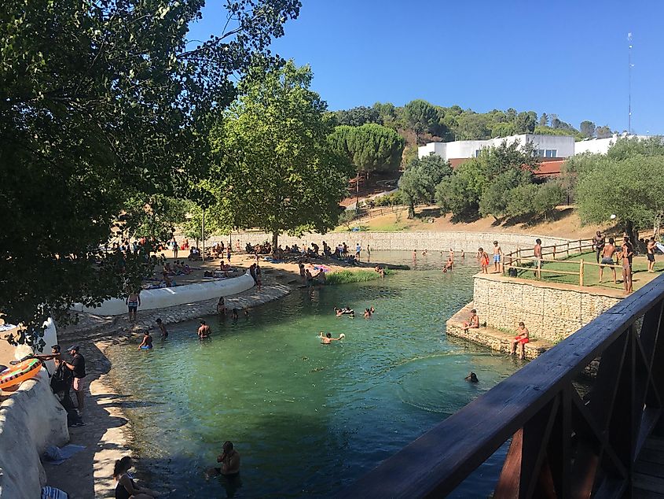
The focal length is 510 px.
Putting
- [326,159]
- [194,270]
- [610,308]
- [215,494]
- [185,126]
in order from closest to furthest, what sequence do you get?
[610,308] < [185,126] < [215,494] < [194,270] < [326,159]

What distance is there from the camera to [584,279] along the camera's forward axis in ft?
71.4

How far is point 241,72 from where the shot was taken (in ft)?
30.3

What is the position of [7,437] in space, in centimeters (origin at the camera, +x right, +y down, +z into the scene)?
(-538, 311, 850)

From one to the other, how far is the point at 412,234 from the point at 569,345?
57933mm

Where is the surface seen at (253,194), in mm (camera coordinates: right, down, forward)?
(-5950, -4195, 38812)

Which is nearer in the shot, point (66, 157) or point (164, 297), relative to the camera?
point (66, 157)

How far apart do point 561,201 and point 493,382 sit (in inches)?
1817

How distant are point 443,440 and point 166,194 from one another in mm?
8449

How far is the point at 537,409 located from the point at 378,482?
790 mm

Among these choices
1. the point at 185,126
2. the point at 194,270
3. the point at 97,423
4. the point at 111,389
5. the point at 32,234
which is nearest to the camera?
the point at 32,234

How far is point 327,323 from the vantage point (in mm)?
24828

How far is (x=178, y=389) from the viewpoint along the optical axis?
53.3 feet

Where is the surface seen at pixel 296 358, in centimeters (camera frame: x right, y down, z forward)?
(-133, 410, 1933)

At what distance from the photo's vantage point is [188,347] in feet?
68.7

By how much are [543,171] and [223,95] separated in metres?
67.4

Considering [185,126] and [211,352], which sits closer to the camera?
[185,126]

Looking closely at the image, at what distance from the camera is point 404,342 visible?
69.5ft

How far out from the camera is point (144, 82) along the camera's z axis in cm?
752

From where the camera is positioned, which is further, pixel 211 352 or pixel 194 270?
pixel 194 270

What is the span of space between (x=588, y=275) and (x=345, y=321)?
36.9 ft

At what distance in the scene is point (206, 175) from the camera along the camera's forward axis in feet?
31.4

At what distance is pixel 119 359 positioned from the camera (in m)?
19.0
